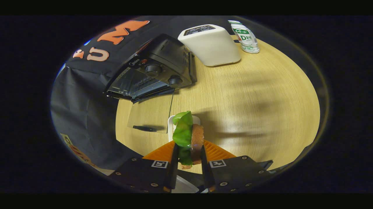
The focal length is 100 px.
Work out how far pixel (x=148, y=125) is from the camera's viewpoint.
35.1 centimetres

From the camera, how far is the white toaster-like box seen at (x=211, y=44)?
17.6 centimetres

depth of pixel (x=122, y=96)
37.8 centimetres

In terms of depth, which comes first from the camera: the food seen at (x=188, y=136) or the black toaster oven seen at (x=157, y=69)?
the food

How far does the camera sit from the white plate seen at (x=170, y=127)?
22.8 centimetres

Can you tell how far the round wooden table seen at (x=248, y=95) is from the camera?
19.9 centimetres

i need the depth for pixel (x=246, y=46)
19.7 centimetres

